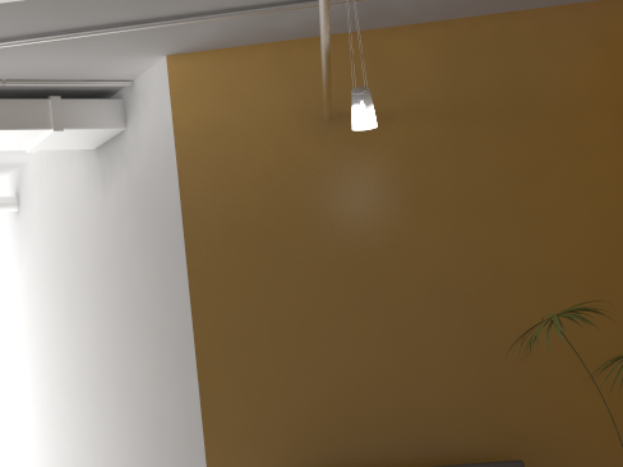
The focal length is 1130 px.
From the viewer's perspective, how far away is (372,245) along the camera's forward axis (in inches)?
385

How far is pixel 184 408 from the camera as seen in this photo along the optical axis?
9987 mm

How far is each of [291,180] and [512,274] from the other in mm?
2027

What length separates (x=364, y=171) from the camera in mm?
9828

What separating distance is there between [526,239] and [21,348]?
7.83 meters

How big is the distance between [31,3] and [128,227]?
132 inches

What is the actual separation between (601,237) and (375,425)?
2.45 m

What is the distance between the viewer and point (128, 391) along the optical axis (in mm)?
11256

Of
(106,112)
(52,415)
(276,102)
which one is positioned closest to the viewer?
(276,102)

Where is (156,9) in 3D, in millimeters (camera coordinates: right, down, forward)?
(-1181, -1703, 8613)

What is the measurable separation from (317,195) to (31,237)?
5652 mm

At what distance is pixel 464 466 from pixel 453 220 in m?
2.07

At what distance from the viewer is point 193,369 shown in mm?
9766

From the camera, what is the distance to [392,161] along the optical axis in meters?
9.83

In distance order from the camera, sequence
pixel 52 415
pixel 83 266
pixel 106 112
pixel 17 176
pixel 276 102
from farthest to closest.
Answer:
pixel 17 176 > pixel 52 415 > pixel 83 266 > pixel 106 112 > pixel 276 102

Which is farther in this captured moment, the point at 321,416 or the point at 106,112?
the point at 106,112

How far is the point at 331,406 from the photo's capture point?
9.65 meters

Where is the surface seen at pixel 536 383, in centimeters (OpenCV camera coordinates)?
(187, 126, 964)

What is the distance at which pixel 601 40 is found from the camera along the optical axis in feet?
32.4

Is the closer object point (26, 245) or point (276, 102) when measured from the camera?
point (276, 102)

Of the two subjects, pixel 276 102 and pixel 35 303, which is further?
pixel 35 303

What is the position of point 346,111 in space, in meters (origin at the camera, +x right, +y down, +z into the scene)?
(0.30, -1.05, 9.88)

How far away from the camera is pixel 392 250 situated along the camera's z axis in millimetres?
9764
